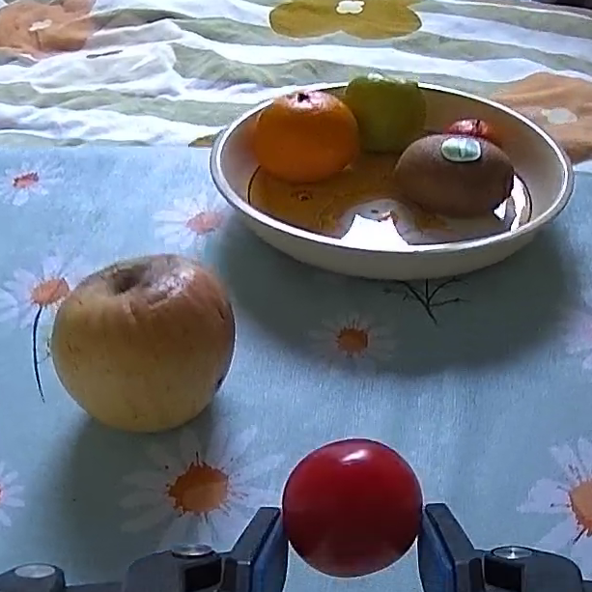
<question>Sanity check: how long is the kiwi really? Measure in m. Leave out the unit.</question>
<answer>0.063</answer>
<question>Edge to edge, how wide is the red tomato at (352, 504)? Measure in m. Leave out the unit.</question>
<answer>0.028</answer>
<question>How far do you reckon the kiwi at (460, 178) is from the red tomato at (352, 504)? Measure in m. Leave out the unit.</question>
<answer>0.270</answer>
